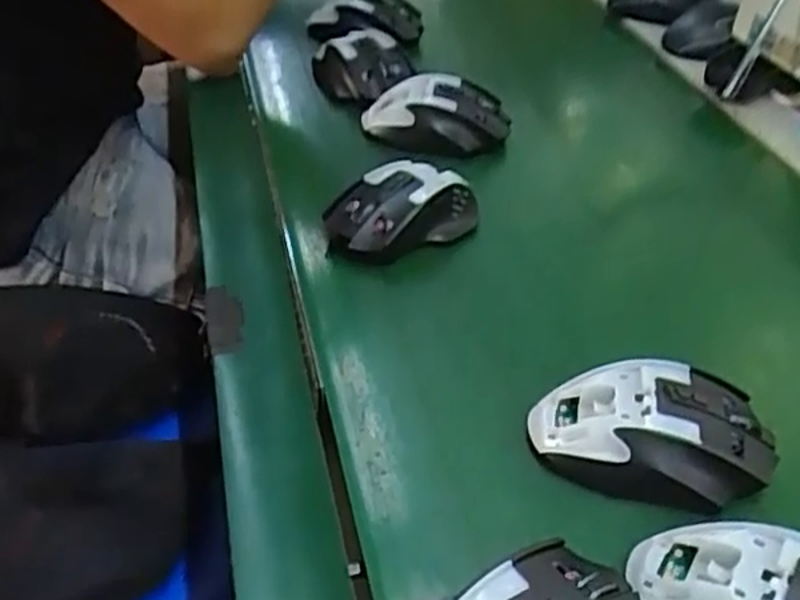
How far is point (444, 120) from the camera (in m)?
0.626
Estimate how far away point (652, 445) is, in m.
0.373
